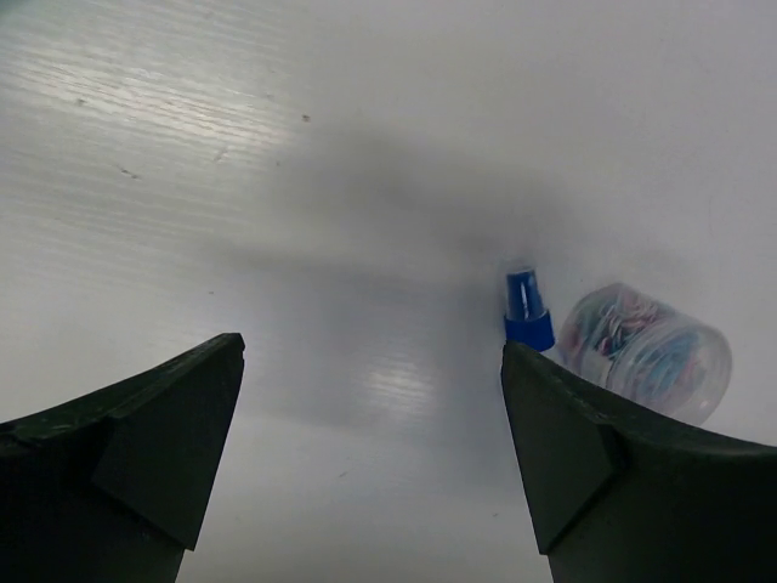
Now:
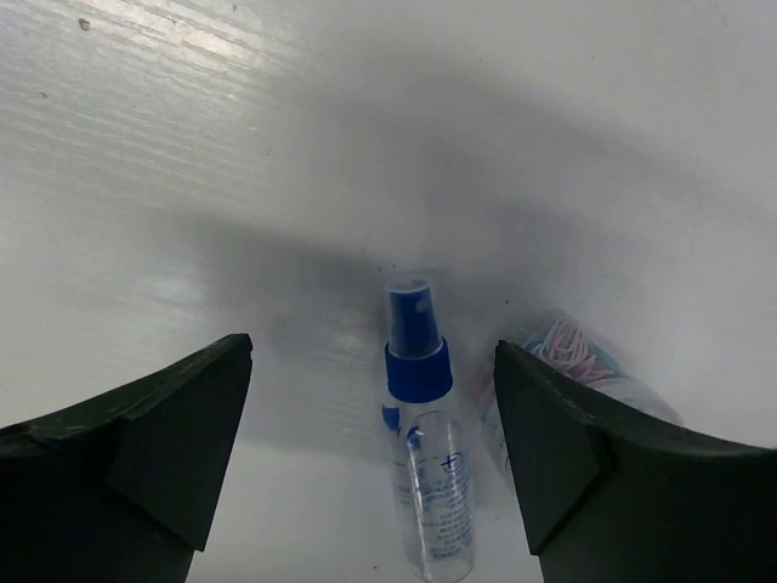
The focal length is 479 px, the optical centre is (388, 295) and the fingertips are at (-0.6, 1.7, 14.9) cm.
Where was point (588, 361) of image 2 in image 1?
[652, 309]
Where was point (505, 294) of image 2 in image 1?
[580, 275]
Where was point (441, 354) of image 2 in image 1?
[545, 318]
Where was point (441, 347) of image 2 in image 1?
[545, 313]
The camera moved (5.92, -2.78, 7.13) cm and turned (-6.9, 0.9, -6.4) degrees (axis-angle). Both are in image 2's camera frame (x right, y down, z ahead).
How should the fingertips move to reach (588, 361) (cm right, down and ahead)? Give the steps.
Same point in image 1: (652, 309)
Lens distortion: small
Without the rotation = (652, 309) rotated by (6.9, -0.9, 6.4) degrees = (642, 280)
Parallax in y = 280 - 361 = -81 px
Pixels from centre = 280 - 295 = -15 px
Depth = (focal length * move down - pixels from centre * move ahead) / parallax = (479 * (-2.78) - (-15) * 7.13) / (-81) = (-1331.62 - (-106.95)) / (-81) = -1224.67 / (-81) = 15.1 cm
Right of the camera = (x - centre x) * depth / focal length = (588 - 388) * 15.1 / 479 = 6.3 cm
Down from the camera = (y - centre y) * depth / focal length = (361 - 295) * 15.1 / 479 = 2.1 cm
From the fingertips = (right, down, depth) - fingertips = (6.3, 2.1, 15.1) - (-0.6, 1.7, 14.9) = (6.9, 0.4, 0.2) cm
Between the fingers? no
